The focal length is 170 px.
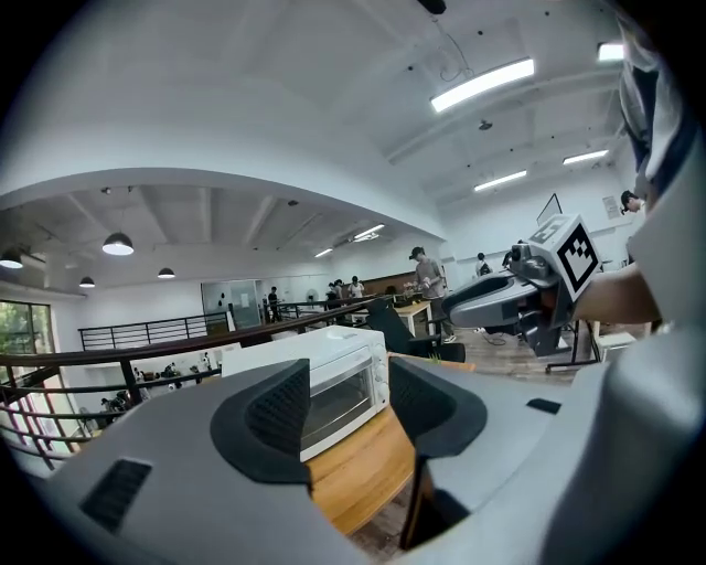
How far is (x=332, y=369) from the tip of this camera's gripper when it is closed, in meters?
0.28

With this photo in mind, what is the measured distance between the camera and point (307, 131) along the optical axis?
60.08 inches

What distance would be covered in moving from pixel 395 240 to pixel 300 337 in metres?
5.66

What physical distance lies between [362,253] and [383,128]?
417.3cm

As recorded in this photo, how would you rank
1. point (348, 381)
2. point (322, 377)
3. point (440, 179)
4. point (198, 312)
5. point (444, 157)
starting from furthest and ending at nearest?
point (198, 312), point (440, 179), point (444, 157), point (348, 381), point (322, 377)

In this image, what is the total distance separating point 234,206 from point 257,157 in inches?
113.20

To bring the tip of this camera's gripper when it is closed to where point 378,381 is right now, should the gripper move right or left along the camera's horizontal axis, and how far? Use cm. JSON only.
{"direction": "right", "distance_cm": 7.2}

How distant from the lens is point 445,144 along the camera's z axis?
7.548 feet

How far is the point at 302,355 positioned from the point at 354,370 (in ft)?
0.43

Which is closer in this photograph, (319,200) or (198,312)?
(319,200)

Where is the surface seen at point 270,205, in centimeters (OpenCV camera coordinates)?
(-182.1, -168.8, 338.2)

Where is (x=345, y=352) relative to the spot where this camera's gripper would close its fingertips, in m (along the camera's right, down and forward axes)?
(-0.020, 0.120, 0.267)

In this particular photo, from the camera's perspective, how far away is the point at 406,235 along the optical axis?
5441mm

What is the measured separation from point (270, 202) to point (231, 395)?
4.04 m

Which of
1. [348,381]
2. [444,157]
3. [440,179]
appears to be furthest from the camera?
[440,179]

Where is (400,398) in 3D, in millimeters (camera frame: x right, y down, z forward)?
(27, 65, 77)

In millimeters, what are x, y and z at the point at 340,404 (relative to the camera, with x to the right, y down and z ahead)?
(-35, 405, 465)

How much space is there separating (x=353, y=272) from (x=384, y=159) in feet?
12.53

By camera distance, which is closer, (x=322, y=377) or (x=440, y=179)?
(x=322, y=377)

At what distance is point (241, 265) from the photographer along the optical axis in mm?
4972

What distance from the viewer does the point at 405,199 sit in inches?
115.44

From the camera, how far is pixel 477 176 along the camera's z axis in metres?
3.15

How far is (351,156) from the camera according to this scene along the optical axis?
6.597 feet

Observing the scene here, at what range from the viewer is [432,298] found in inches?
104.39

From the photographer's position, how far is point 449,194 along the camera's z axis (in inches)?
158.57

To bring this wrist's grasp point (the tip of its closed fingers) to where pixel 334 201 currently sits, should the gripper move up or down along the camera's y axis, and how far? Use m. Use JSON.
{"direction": "up", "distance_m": 0.913}

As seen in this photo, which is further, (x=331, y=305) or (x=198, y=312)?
(x=198, y=312)
